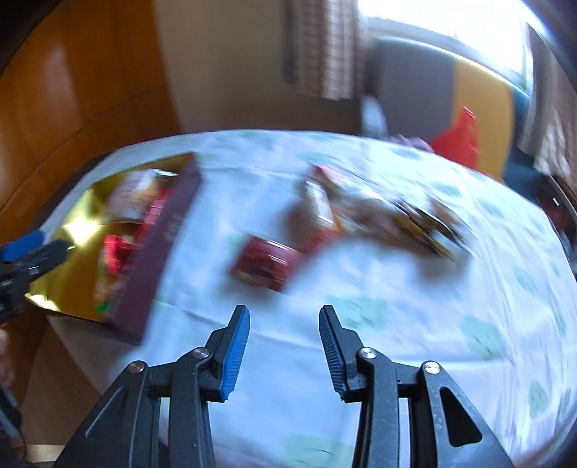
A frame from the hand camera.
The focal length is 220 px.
Q1. What's the grasp width for the red snack packet?
A. 85 millimeters
B. 50 millimeters
A1. B. 50 millimeters

